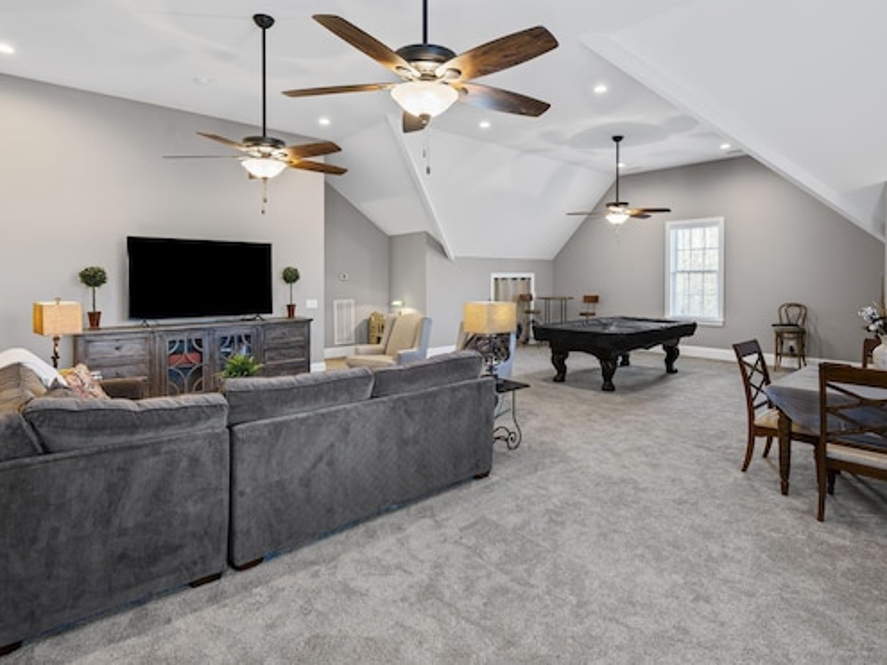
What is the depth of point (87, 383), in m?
3.323
